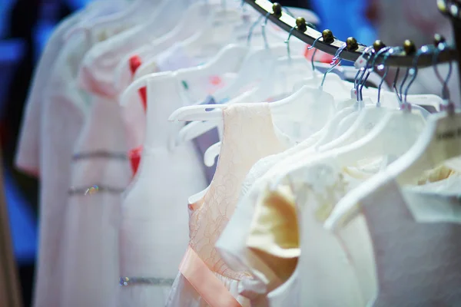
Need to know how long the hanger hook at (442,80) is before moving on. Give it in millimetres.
65 mm.
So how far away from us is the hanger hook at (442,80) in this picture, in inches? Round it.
32 in.
